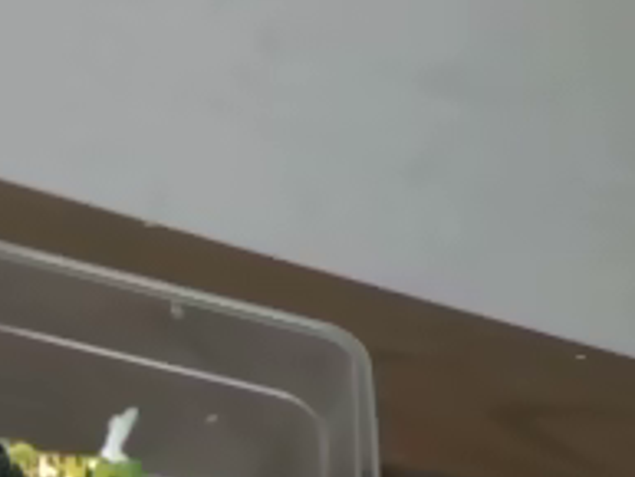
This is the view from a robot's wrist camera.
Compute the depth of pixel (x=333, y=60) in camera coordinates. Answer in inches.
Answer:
Approx. 25.0 inches
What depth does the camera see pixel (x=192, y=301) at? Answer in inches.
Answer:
Approx. 16.9 inches
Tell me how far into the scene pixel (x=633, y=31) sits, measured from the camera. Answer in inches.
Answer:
Approx. 24.3 inches
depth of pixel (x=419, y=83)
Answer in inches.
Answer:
Approx. 25.2 inches
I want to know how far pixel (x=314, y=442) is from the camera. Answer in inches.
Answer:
Approx. 16.7 inches
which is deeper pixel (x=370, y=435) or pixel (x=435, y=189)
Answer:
Pixel (x=435, y=189)
